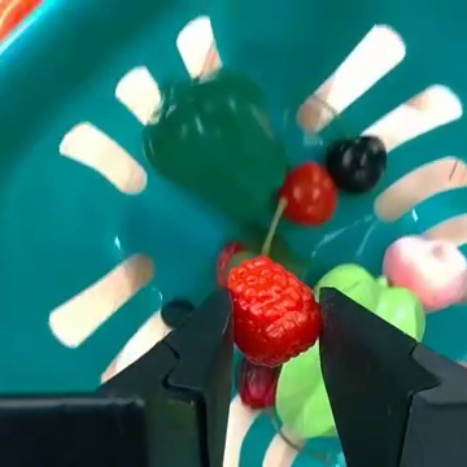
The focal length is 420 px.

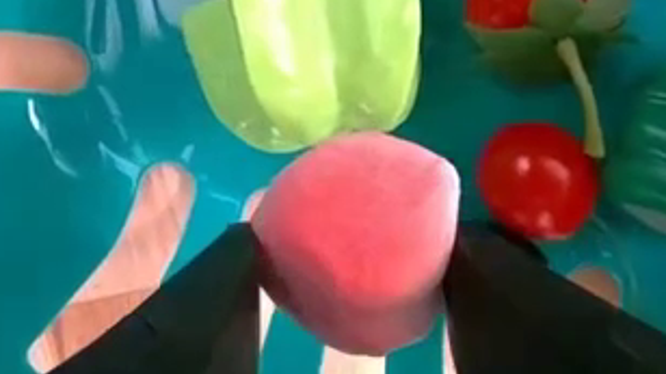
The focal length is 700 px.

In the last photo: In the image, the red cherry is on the right.
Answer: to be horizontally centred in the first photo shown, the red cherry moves left.
